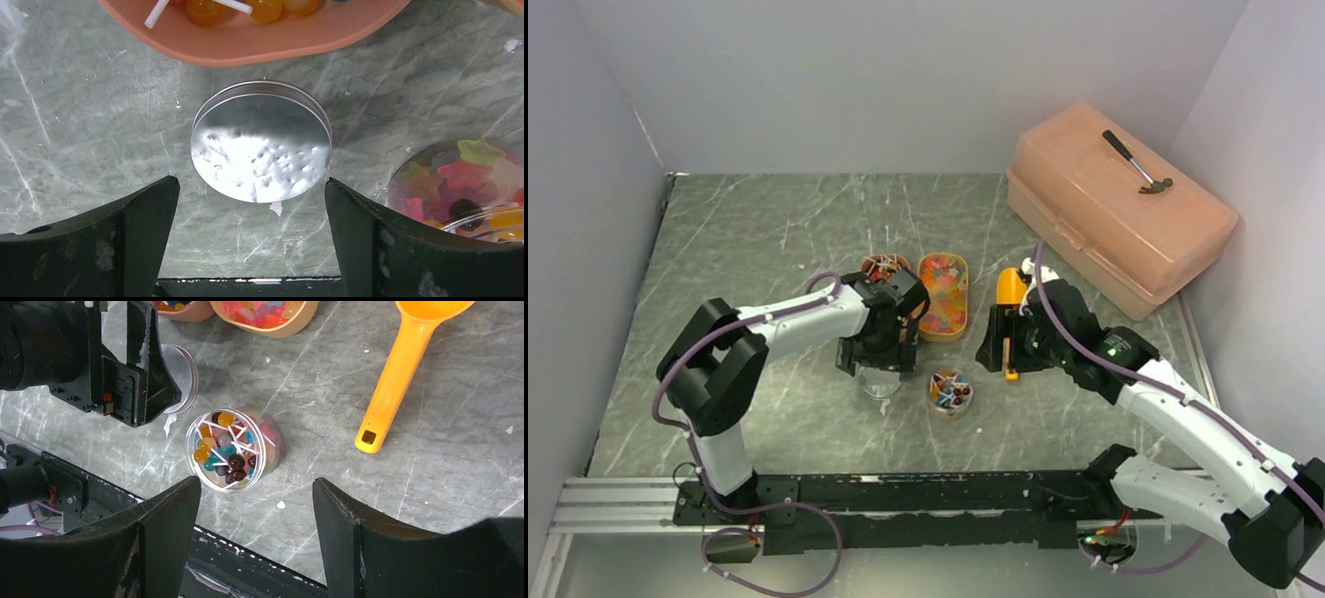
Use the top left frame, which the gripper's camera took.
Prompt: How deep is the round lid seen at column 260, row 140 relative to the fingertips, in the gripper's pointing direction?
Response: 0.7 inches.

